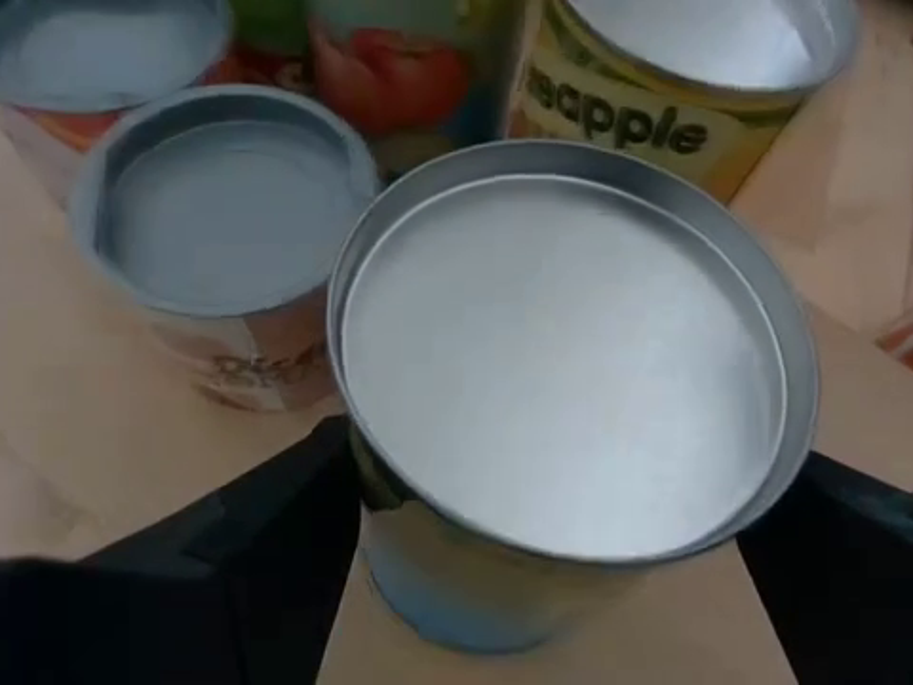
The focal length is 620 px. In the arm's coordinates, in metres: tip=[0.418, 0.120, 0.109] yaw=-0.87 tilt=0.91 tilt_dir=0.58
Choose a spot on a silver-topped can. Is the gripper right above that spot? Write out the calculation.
Silver-topped can: pixel (573, 352)
Spot straight below the gripper: (555, 456)
Gap right in the image ≈ -0.004 m
Gap up in the image ≈ 0.003 m
Image right, in the arm's axes = (cos(yaw), sin(yaw)) = (cos(-0.87), sin(-0.87)) = (0.645, -0.764)
Image up, in the arm's axes = (-sin(yaw), cos(yaw)) = (0.764, 0.645)
Move = gap right × image right + gap up × image up = -0.004 × (0.645, -0.764) + 0.003 × (0.764, 0.645) = (0.000, 0.005) m
Target = tip + move = (0.418, 0.120) + (0.000, 0.005) = (0.418, 0.125) m
Length of the move = √(0.000² + 0.005²) = 0.005 m
Lined up (within 0.02 m)? 0.005 < 0.02, so yes
